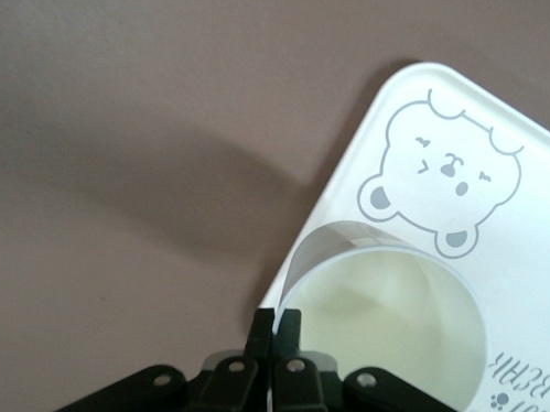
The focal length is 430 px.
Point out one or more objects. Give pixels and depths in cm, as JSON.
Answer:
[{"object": "bear-face drawing", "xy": [442, 176], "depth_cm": 26.8}, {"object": "cup", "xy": [388, 322], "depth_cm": 21.2}]

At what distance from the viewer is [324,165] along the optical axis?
265mm

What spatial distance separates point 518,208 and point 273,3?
20.6cm

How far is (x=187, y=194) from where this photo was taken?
26.4 centimetres

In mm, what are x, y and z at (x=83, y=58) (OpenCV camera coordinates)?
(-106, -82, 240)

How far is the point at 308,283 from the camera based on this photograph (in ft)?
0.739

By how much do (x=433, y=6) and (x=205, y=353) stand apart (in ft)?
0.867

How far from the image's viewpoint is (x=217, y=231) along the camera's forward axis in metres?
0.272

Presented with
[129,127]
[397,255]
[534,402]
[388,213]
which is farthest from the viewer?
[534,402]

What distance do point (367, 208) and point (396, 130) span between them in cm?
5.2

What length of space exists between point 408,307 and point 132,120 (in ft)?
0.599

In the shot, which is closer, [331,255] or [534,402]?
[331,255]

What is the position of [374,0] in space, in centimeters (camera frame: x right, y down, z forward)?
(5.8, -12.1, 24.1)

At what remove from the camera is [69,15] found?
23.4 cm

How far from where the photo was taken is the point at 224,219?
270mm

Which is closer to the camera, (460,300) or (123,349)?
(460,300)

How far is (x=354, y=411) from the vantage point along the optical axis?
0.359 feet

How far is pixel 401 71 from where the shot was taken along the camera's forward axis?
243 millimetres
